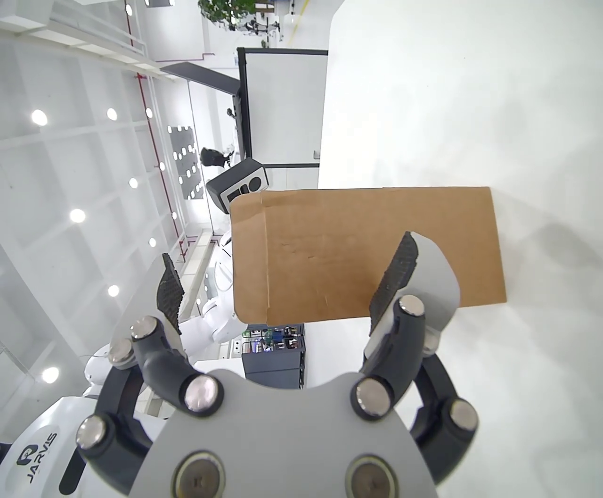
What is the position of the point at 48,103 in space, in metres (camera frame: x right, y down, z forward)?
(-3.958, -2.305, 3.376)

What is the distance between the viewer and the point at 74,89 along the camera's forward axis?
3879 millimetres

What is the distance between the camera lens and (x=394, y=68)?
0.25m

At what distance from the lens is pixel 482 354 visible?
0.525 feet

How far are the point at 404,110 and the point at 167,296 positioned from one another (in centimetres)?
29.0

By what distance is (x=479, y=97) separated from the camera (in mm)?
151

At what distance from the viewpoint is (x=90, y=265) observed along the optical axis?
13.799 ft

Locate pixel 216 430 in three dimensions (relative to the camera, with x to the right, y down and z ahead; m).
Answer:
(-0.017, 0.043, 0.051)

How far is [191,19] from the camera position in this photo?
17.125 feet

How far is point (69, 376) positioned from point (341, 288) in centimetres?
544.1

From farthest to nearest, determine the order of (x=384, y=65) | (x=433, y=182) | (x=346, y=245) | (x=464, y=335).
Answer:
(x=384, y=65) → (x=433, y=182) → (x=464, y=335) → (x=346, y=245)

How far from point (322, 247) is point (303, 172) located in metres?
0.81

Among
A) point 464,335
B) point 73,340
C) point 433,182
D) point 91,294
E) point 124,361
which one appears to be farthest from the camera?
point 91,294

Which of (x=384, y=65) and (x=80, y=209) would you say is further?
(x=80, y=209)

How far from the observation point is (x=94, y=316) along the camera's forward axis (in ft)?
13.73

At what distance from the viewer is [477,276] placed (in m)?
0.14

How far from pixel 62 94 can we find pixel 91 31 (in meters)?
1.35

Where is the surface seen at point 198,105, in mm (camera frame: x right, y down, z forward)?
(-2432, -3662, 5900)

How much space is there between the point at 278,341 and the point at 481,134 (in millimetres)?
5007

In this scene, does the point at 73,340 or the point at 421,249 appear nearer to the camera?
the point at 421,249

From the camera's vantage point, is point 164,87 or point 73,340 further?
point 164,87

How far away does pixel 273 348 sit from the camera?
461.8 centimetres
